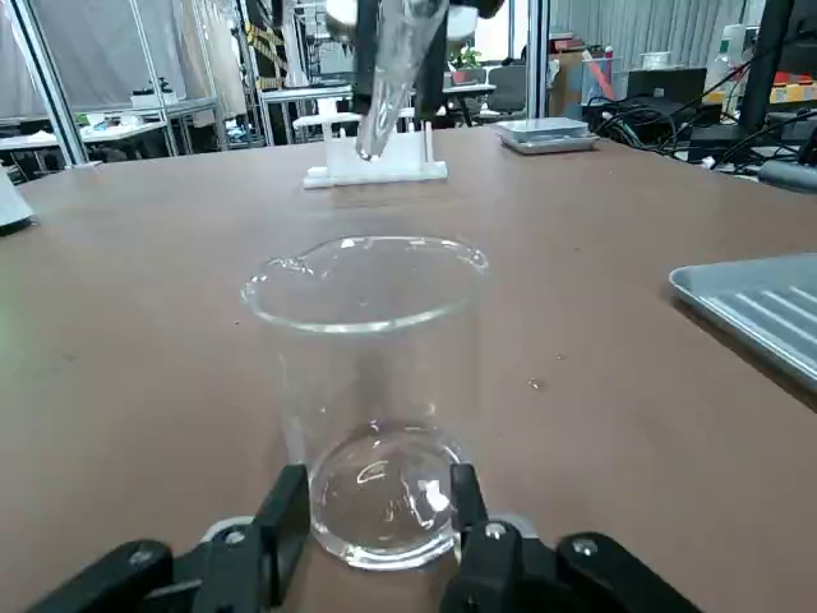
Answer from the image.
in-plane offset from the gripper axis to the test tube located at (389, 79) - left: 0.5 centimeters, then up: 17.8 centimeters
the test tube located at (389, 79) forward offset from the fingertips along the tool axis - 17.3 centimeters
